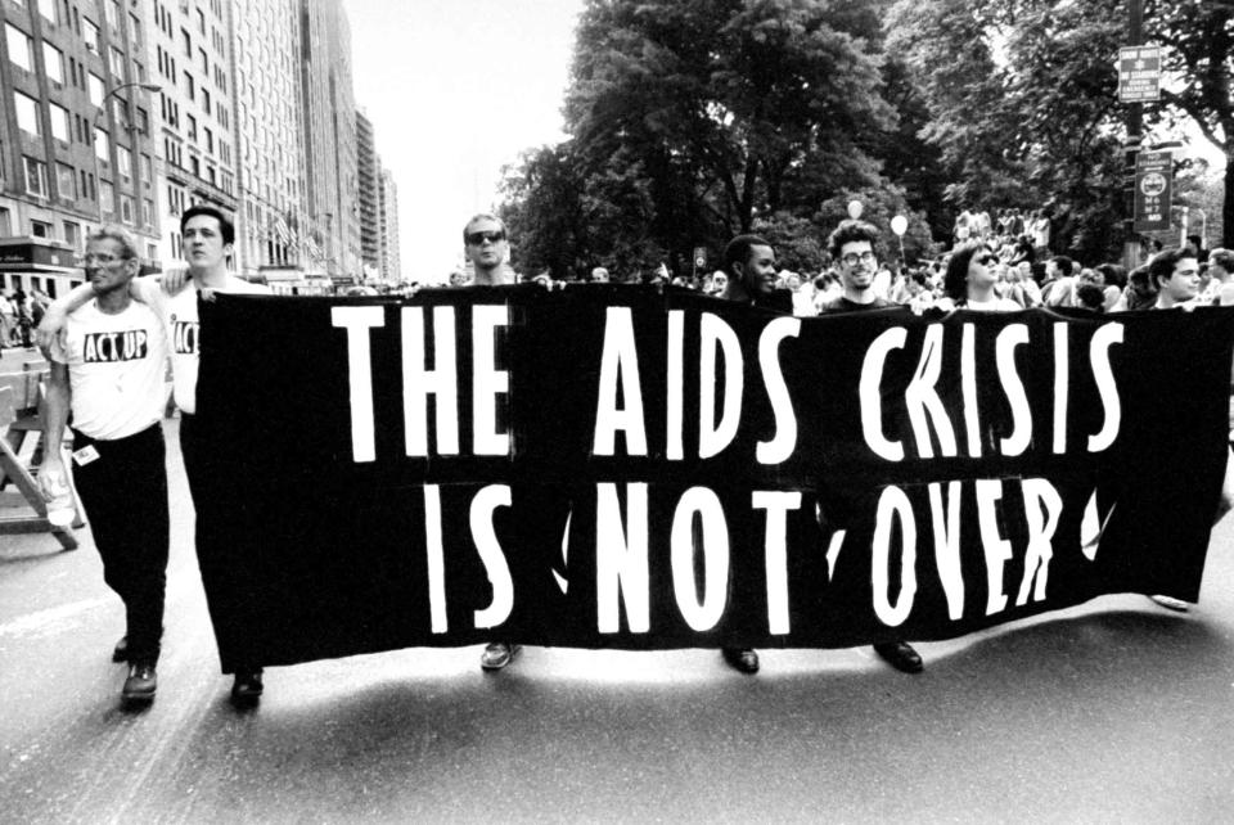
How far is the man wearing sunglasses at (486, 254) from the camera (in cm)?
447.7
